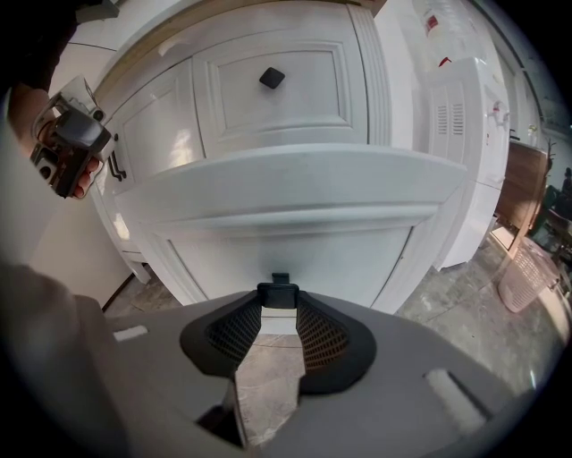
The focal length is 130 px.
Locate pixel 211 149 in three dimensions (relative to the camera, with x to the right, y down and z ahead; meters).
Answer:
(-0.130, -0.139, 0.208)

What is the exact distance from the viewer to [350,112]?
17.0 centimetres

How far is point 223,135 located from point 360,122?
0.234m

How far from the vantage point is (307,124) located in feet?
0.613

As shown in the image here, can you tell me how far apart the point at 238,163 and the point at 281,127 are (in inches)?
6.65

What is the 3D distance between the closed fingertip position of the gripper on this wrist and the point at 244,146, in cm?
22.3

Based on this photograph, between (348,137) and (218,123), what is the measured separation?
8.70 inches

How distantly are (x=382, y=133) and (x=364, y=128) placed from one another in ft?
0.125

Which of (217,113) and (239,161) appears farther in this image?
(217,113)

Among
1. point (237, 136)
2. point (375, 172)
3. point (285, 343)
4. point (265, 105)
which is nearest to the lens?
point (375, 172)

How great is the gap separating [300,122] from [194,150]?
19.6 cm

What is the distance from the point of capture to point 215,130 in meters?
0.191

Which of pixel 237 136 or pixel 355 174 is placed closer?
pixel 355 174

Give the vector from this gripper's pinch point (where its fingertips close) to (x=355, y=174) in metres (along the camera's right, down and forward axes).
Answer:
(0.051, -0.085, -0.032)

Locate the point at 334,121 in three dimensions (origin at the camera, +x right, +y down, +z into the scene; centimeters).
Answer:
(8.4, -17.3, 18.1)

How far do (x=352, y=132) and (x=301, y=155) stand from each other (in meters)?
0.193

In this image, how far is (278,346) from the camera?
306mm

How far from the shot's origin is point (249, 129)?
0.633 feet

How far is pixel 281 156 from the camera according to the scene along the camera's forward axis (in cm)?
7.4

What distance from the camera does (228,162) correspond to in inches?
3.03

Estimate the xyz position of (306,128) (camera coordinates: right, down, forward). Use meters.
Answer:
(0.037, -0.160, 0.190)

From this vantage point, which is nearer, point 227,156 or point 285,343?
point 227,156

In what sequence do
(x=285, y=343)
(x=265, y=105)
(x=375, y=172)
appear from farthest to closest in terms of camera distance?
(x=285, y=343) → (x=265, y=105) → (x=375, y=172)

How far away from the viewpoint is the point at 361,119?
17.3 cm

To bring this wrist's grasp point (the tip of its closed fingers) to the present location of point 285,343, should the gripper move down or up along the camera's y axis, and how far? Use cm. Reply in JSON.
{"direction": "down", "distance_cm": 27.6}

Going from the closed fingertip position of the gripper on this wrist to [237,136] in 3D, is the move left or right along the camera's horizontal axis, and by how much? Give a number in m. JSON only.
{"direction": "left", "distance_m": 0.071}

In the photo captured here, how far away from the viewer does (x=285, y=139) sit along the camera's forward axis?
0.199m
